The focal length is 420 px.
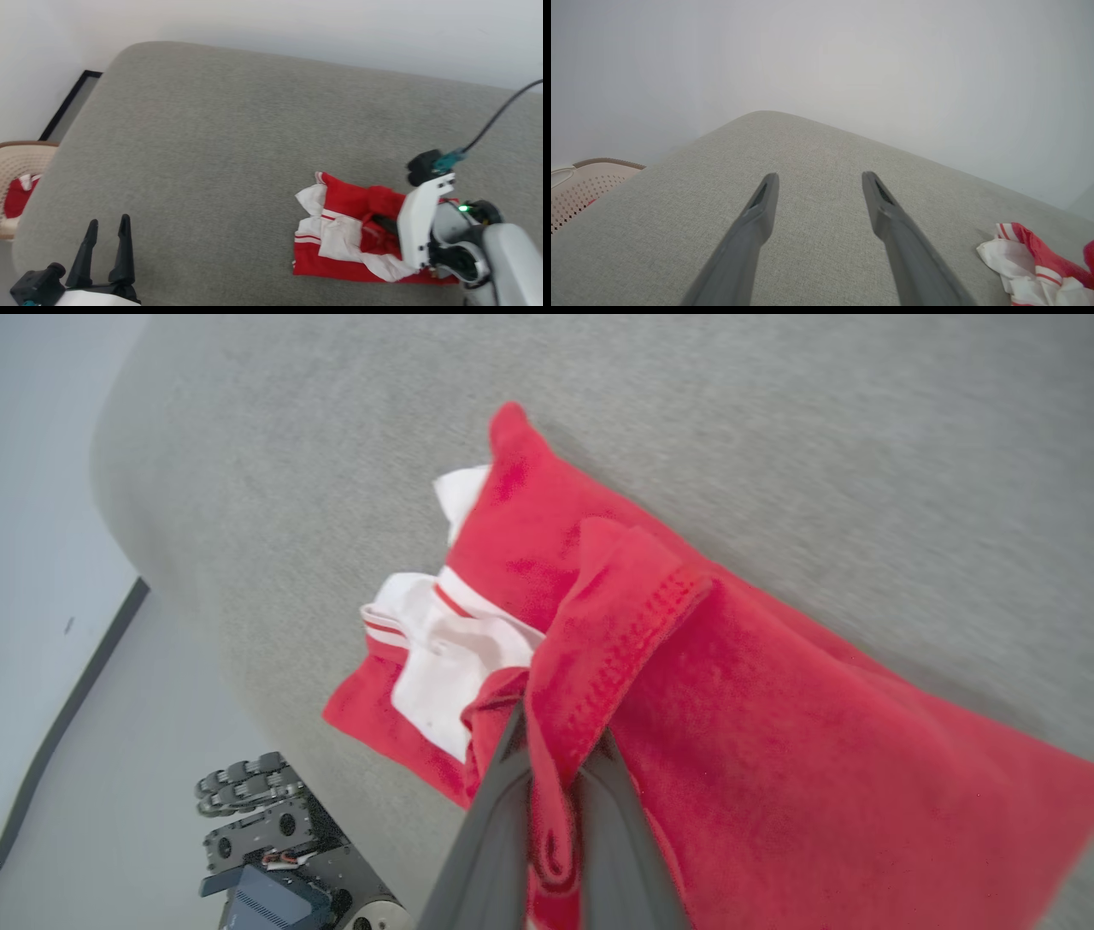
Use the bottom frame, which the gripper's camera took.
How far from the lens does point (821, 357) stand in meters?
0.16

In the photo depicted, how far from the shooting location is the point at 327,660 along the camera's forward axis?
0.23 meters

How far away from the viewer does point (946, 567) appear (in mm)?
137

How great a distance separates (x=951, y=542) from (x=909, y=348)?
77 millimetres

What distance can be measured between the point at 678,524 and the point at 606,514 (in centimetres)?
3.0

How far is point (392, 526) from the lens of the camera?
0.704 feet

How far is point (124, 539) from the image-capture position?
32.4 cm

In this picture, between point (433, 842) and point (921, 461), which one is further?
point (433, 842)

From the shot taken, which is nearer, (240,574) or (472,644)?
(472,644)

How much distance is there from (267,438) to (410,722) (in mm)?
210

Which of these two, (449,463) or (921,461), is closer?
(921,461)

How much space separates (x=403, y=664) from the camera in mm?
183

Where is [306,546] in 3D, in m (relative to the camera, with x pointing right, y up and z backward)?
(-0.137, 0.039, -0.238)

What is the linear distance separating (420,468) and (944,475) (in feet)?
0.70

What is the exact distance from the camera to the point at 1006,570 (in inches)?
5.20

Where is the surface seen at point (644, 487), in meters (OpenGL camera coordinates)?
(0.040, 0.052, -0.171)

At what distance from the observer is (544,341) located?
7.79 inches

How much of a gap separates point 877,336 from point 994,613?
0.362 feet

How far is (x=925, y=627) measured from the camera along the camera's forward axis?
136 mm

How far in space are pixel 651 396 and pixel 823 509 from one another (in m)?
0.08

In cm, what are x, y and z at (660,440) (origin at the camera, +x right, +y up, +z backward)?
(4.7, 7.1, -17.2)
